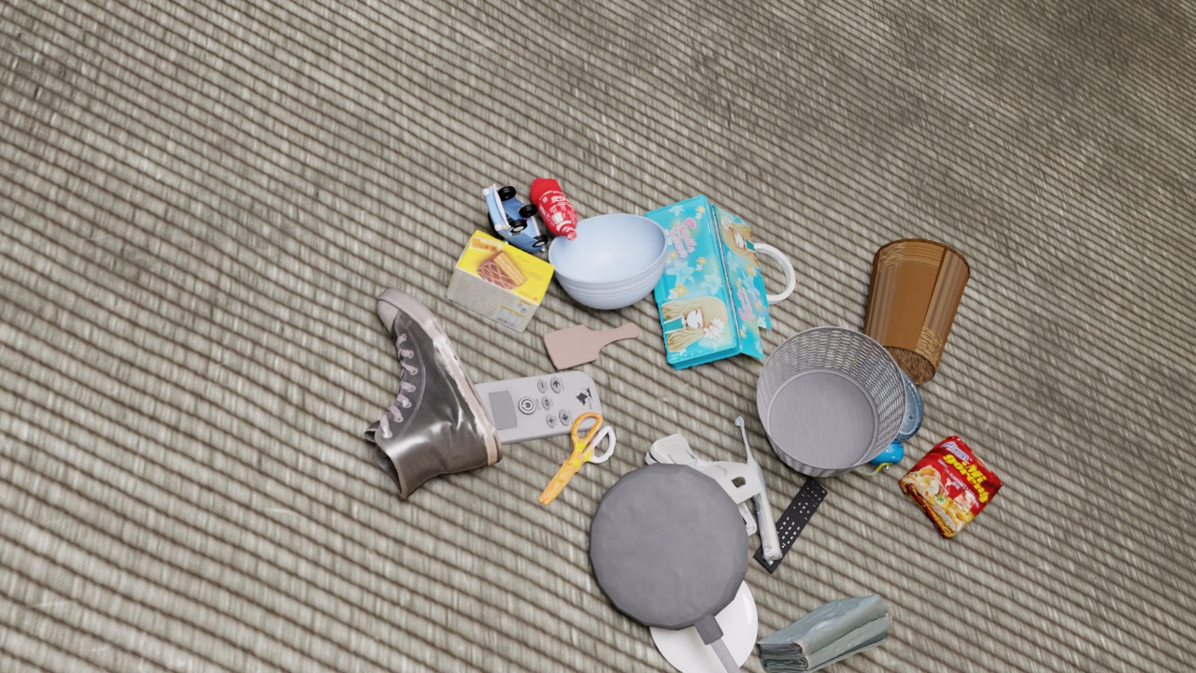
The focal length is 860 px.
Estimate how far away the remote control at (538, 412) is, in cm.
101.1
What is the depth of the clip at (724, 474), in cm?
99.2
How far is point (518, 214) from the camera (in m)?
1.018
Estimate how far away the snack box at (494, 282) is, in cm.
102.9
